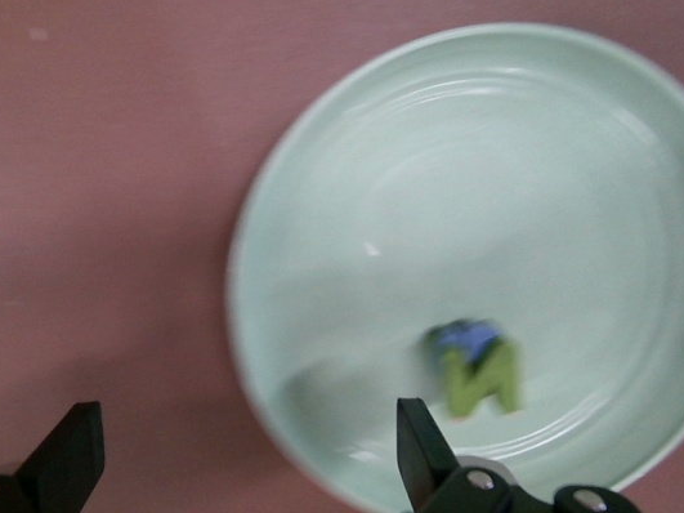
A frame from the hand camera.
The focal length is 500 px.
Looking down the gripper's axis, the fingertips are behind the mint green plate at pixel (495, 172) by 1.8 inches.
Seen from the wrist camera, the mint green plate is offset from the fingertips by 3.8 inches right.
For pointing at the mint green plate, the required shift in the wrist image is up.
